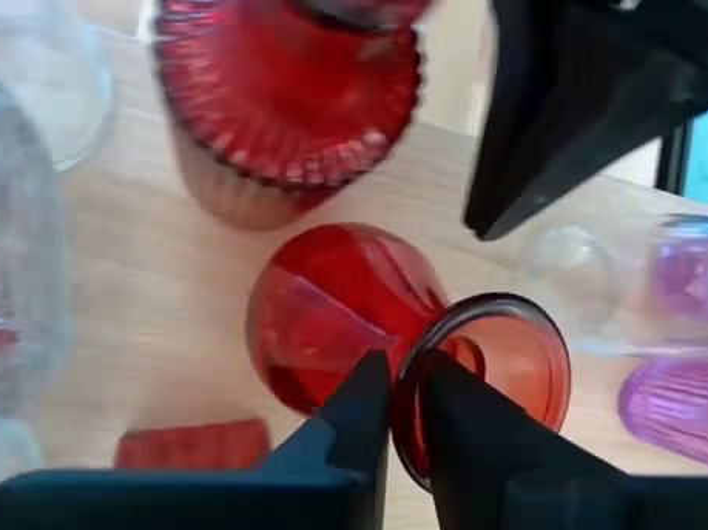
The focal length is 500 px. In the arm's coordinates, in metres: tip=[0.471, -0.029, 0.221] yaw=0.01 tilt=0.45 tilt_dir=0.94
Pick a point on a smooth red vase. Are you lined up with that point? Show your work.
Smooth red vase: at (497, 336)
Spot straight below the gripper: (321, 334)
Error right in the image: about 0.019 m
Error up in the image: about 0.008 m
Image right, in the arm's axes = (cos(yaw), sin(yaw)) = (cos(0.01), sin(0.01)) = (1.000, 0.010)
Image up, in the arm's axes = (-sin(yaw), cos(yaw)) = (-0.010, 1.000)
Move = error right * image right + error up * image up = 0.019 * (1.000, 0.010) + 0.008 * (-0.010, 1.000) = (0.019, 0.008) m
Target = tip + move = (0.471, -0.029) + (0.019, 0.008) = (0.490, -0.021) m
Distance to move = sqrt(0.019^2 + 0.008^2) = 0.021 m
Lined up (within 0.02 m)? 0.021 >= 0.02, so no
